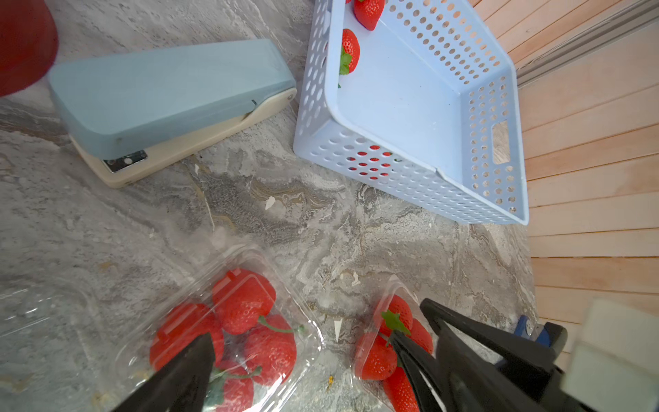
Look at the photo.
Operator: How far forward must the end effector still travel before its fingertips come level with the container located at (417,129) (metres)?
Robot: roughly 0.287 metres
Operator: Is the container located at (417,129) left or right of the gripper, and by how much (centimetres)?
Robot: right by 13.7 centimetres
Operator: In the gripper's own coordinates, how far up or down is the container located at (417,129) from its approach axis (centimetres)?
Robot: up by 3.5 centimetres
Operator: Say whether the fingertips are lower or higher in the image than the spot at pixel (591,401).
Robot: higher
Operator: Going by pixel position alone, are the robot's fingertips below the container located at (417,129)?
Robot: yes
